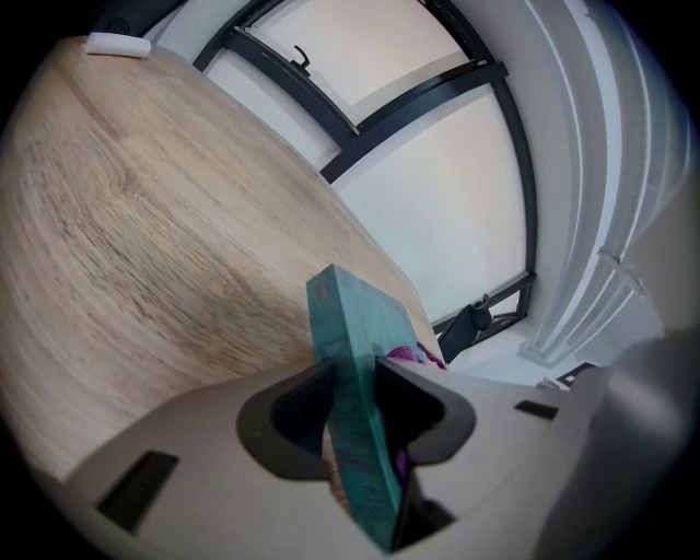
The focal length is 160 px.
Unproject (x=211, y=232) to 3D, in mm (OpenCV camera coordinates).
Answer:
(-98, -34, 94)

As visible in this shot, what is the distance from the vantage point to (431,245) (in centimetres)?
98.3

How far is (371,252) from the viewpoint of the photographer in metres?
0.409

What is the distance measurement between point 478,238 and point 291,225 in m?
1.236

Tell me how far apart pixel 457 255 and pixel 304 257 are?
1.183m

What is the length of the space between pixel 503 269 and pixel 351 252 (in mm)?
1580

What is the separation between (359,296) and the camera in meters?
0.134

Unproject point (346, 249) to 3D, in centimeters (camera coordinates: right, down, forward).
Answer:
(-0.8, -5.2, 28.1)

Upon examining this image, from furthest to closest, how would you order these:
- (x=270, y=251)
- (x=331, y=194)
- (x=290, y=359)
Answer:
(x=331, y=194) → (x=270, y=251) → (x=290, y=359)

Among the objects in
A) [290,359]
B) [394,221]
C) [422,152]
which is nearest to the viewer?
[290,359]

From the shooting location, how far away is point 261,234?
0.448 feet

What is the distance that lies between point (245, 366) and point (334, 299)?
0.071 meters

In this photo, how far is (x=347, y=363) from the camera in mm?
101

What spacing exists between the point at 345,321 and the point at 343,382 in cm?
4.1

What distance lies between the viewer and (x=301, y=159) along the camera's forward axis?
1.201 feet

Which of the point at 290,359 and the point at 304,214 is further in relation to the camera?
the point at 304,214

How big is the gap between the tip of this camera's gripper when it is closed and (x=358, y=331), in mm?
17

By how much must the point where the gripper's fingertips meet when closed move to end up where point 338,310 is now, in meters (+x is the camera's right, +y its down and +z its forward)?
(-0.017, -0.032, 0.005)

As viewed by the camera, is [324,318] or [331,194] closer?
[324,318]

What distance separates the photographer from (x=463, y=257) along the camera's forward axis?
1.044 meters

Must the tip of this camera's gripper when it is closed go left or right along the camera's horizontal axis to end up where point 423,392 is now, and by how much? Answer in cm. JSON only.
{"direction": "right", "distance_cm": 2.3}

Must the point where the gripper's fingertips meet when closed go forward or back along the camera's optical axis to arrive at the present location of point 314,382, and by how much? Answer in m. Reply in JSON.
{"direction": "back", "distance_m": 0.035}

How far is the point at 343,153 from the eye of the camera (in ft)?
1.920

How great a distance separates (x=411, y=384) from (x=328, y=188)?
469 millimetres

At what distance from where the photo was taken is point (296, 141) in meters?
0.593

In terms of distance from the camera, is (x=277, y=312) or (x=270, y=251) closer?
(x=277, y=312)

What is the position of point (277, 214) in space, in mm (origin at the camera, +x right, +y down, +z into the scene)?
(-83, -73, 169)
